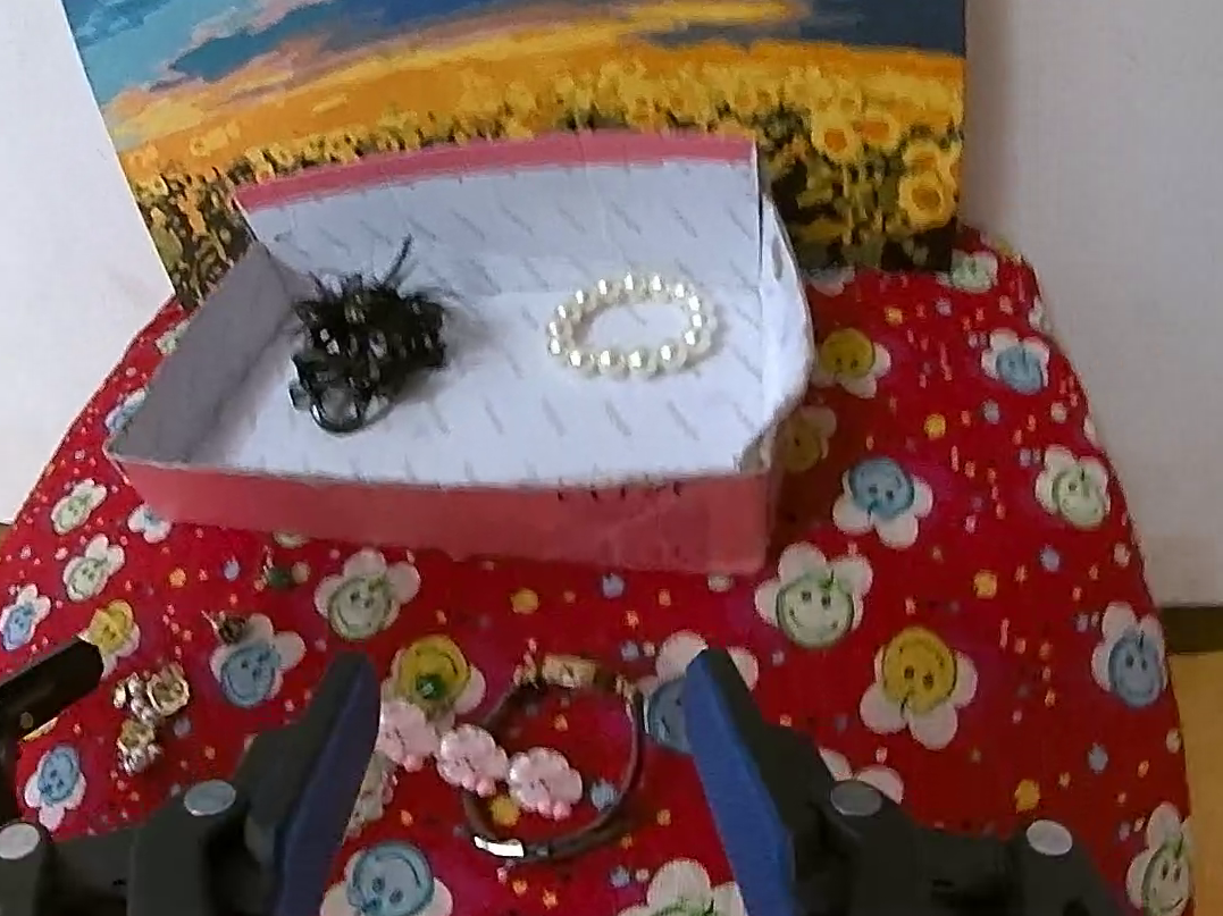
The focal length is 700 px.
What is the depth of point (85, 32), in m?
0.299
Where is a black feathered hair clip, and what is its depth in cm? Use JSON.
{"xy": [370, 337], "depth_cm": 30.0}
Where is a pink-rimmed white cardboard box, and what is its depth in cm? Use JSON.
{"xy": [503, 451], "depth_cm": 28.4}
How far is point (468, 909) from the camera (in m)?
0.175
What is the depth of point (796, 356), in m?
0.234
